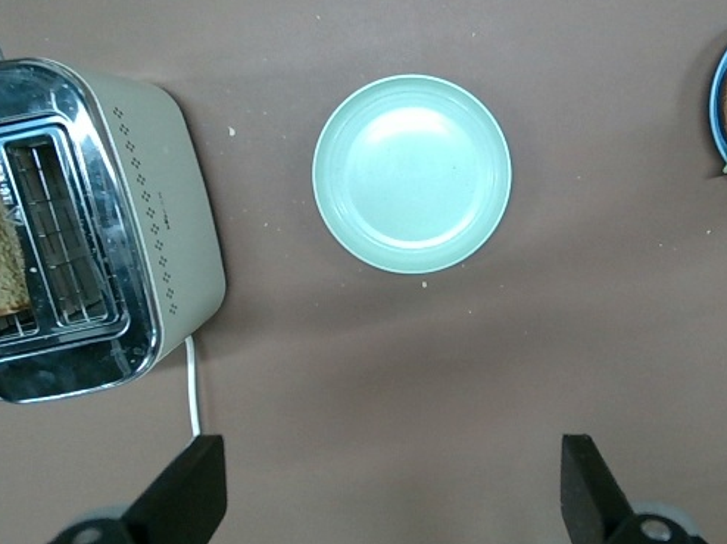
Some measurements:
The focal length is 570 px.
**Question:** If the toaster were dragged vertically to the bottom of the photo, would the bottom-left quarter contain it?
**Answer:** yes

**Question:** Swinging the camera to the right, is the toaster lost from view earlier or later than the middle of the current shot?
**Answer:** earlier

